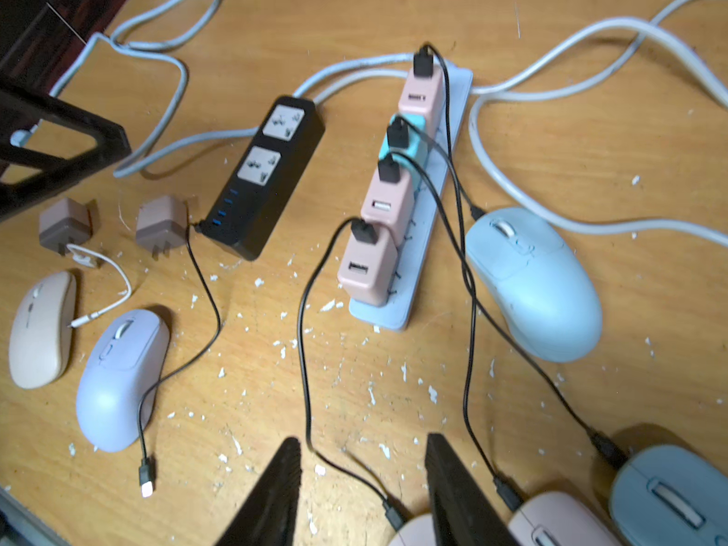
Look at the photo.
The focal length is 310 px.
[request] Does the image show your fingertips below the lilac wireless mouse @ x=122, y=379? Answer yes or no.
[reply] Yes.
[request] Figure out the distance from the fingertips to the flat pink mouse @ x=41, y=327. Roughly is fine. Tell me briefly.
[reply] Around 0.37 meters to the flat pink mouse @ x=41, y=327.
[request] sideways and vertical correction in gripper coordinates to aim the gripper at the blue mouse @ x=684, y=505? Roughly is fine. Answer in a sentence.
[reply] The in-plane displacement from the gripper axis to the blue mouse @ x=684, y=505 amounts to 0.16 meters right and 0.08 meters down.
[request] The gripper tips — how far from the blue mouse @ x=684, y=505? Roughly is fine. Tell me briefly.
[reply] Close to 0.18 meters.
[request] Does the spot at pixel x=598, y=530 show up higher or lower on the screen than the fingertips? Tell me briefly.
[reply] The spot at pixel x=598, y=530 is lower in the camera image.
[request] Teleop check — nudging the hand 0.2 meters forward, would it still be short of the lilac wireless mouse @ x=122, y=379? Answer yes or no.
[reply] no
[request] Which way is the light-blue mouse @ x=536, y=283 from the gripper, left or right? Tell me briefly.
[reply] Right, that's it.
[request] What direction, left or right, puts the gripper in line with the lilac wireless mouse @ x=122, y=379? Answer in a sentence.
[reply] I'm going with left.
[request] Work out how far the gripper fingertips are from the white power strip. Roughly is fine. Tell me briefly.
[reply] Looks like 0.13 meters.
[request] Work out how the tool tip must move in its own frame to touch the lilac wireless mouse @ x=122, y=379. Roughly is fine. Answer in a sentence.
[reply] The fingertips will meet the lilac wireless mouse @ x=122, y=379 after a gripper-frame move of 0.20 meters left, 0.10 meters down and 0.13 meters forward.
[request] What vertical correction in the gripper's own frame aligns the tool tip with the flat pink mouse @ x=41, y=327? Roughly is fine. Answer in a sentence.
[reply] The up/down offset of the flat pink mouse @ x=41, y=327 from the tool axis, in gripper coordinates, is 0.09 meters down.
